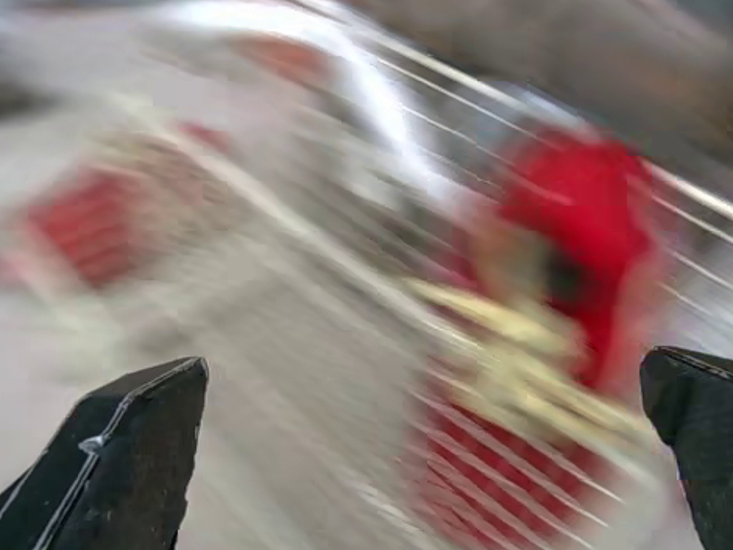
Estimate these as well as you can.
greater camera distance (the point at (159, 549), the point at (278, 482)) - The point at (278, 482).
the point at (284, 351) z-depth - 334 millimetres.
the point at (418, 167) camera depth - 197 millimetres.
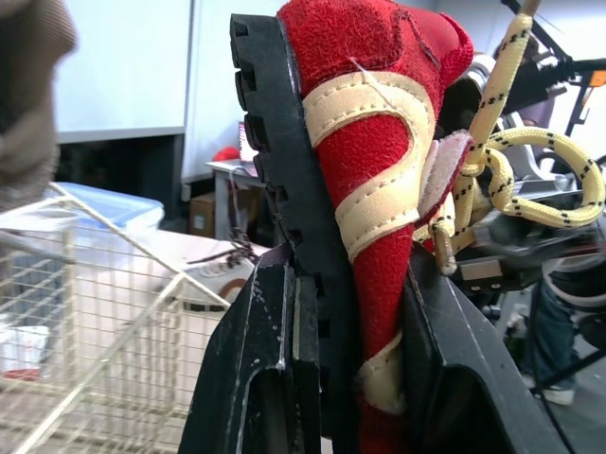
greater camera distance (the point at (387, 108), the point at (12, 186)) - The point at (12, 186).
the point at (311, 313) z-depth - 65 millimetres.
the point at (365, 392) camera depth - 68 millimetres.
